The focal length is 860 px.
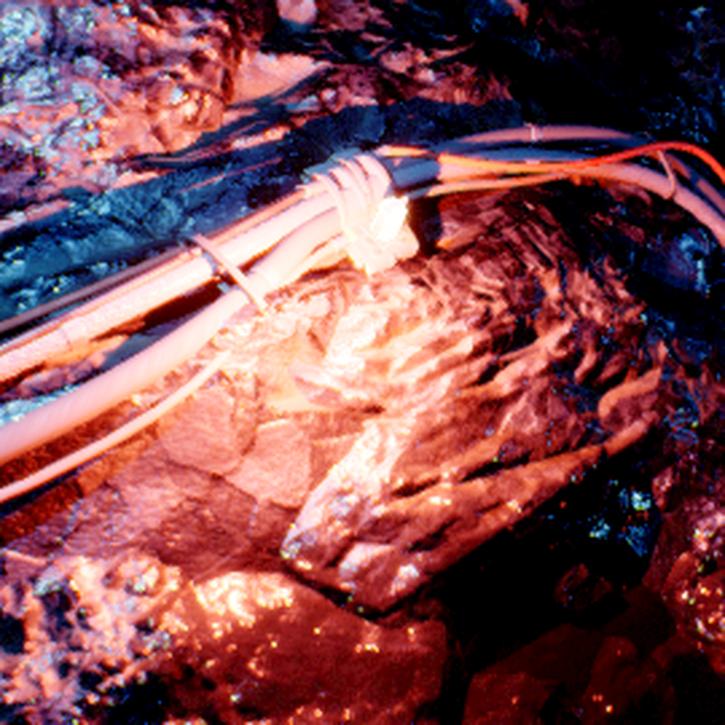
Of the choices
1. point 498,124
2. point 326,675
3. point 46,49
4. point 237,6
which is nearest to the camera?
point 326,675

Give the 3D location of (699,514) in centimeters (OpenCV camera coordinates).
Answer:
(103, 46, 262)

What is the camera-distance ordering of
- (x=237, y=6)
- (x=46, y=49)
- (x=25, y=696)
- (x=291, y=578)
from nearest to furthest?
1. (x=25, y=696)
2. (x=291, y=578)
3. (x=46, y=49)
4. (x=237, y=6)

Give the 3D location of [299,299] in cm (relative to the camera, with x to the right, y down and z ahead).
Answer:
(-16, -19, 242)

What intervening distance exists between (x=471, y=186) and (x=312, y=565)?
48.6 inches

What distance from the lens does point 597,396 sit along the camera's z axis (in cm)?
274

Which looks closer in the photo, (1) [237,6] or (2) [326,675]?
(2) [326,675]

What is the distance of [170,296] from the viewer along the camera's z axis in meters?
2.36

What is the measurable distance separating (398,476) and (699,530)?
3.10 feet

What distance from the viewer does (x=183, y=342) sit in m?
2.29

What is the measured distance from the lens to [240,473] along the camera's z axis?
2.37 meters

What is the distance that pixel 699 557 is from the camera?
2583mm

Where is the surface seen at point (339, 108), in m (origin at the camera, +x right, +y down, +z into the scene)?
(-0.08, -0.85, 2.85)

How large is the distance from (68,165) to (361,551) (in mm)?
1361

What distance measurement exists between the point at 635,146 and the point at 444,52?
80cm

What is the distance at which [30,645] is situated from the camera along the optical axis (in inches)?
84.1

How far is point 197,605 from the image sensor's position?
2.25 m

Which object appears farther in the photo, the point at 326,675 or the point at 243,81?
the point at 243,81

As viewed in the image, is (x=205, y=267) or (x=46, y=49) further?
(x=46, y=49)

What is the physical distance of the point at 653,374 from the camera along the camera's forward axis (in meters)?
2.74

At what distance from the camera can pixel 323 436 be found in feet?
8.05

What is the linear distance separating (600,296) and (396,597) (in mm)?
1065

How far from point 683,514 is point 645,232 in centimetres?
93
